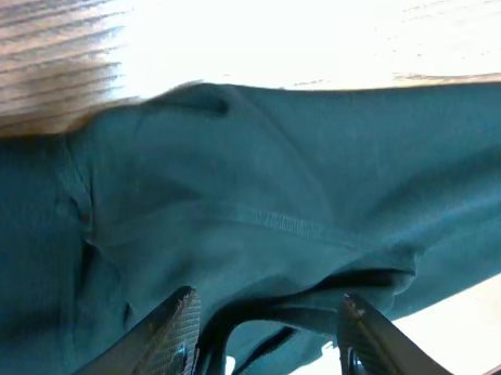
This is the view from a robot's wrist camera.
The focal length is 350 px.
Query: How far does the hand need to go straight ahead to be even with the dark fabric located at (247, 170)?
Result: 106mm
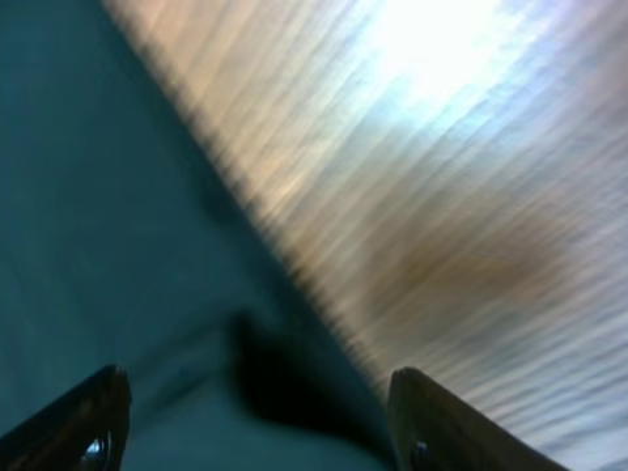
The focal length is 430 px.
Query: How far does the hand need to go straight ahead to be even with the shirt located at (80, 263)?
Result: 99mm
